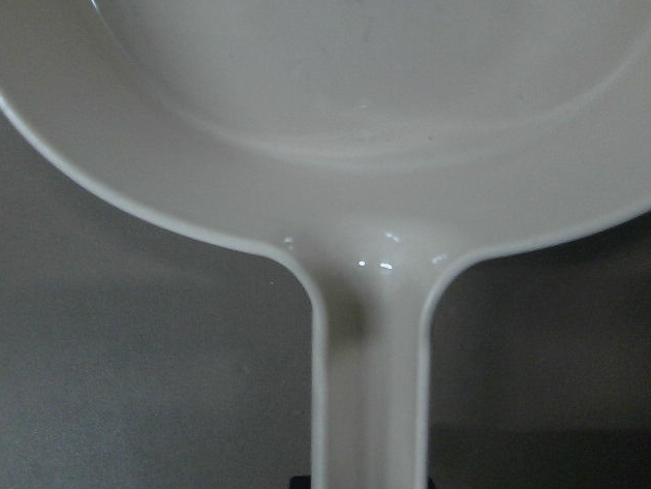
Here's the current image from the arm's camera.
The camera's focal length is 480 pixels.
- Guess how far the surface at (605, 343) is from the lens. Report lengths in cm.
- about 19.7cm
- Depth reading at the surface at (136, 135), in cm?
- about 16.1cm
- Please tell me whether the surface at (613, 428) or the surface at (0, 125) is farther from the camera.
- the surface at (613, 428)
